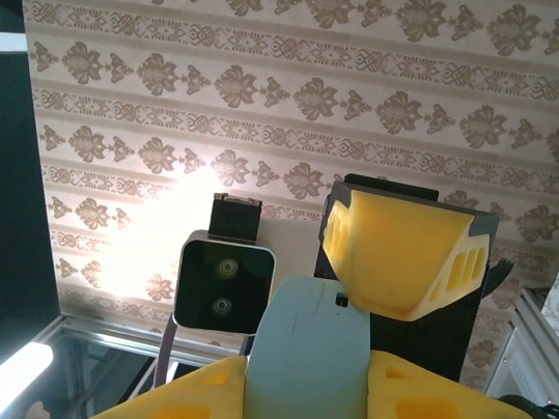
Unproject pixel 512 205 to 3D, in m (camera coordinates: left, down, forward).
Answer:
(-0.394, -0.006, 0.663)

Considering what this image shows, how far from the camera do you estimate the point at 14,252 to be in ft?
10.132

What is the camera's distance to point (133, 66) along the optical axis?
70.5 centimetres

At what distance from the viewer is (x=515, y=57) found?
58.9cm

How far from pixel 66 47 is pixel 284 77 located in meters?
0.383

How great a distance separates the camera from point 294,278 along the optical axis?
4.17 inches

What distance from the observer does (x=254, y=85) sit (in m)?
0.678

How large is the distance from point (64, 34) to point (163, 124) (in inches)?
8.60

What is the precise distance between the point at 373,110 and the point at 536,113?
250 mm

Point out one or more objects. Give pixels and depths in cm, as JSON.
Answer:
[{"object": "case", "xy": [310, 378], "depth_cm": 7.7}]

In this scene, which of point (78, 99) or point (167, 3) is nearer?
point (167, 3)

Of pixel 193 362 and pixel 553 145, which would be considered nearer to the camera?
pixel 553 145

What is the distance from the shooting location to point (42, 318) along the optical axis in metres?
3.279

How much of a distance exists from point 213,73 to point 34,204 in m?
2.746

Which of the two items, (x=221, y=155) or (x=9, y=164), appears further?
(x=9, y=164)

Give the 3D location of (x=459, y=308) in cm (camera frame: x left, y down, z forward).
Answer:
(-7.4, 4.1, 16.2)

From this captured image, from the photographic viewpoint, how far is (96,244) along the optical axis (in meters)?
0.850

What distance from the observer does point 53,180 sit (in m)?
0.816
